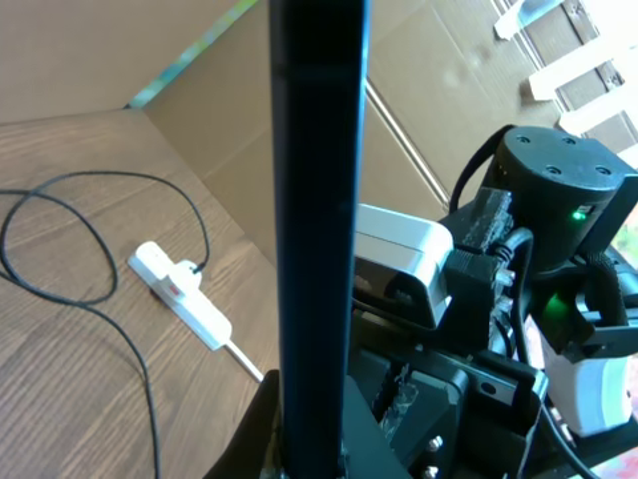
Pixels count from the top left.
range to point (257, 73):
97 centimeters
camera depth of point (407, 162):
98 centimeters
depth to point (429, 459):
17 centimeters
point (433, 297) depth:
15 centimeters
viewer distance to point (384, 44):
91 centimeters
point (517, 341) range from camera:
22 centimeters
